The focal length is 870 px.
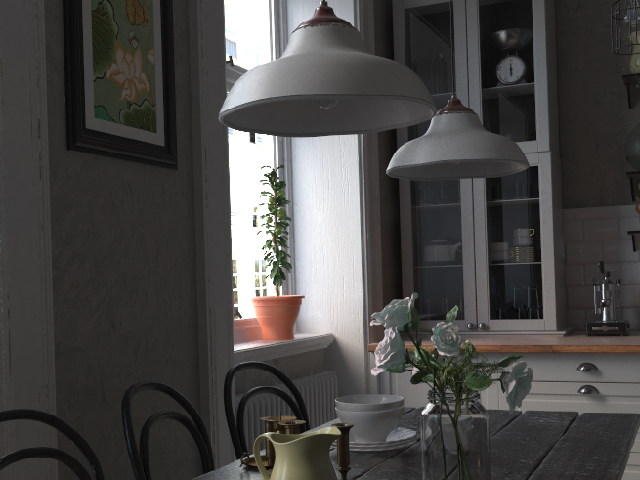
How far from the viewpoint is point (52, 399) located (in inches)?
84.0

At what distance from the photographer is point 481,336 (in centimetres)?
447

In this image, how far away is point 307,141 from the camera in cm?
442

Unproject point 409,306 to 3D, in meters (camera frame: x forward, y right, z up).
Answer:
(1.68, 0.17, -0.13)

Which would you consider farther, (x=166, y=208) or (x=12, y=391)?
(x=166, y=208)

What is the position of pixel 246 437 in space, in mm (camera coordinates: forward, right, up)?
(3345, -286, -771)

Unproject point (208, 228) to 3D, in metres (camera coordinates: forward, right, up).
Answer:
(2.88, -0.37, 0.04)

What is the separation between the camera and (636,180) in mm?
4596

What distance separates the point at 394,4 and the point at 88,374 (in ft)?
10.1

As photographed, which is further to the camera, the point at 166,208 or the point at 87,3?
the point at 166,208

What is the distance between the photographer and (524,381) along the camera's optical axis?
1617 millimetres

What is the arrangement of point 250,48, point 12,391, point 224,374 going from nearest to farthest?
point 12,391 < point 224,374 < point 250,48

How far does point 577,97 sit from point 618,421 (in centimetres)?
259

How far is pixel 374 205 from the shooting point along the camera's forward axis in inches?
174

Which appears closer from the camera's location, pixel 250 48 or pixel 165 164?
pixel 165 164

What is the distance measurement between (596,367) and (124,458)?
225cm

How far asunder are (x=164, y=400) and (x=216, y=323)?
36 centimetres

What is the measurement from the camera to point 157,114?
2681 millimetres

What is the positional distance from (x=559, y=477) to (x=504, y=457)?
240mm

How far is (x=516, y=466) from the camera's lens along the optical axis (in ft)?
6.53

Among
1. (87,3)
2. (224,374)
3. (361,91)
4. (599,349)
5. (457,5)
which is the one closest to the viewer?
(361,91)

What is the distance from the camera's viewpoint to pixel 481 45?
14.9 feet

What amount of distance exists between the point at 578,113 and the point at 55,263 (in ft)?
10.9
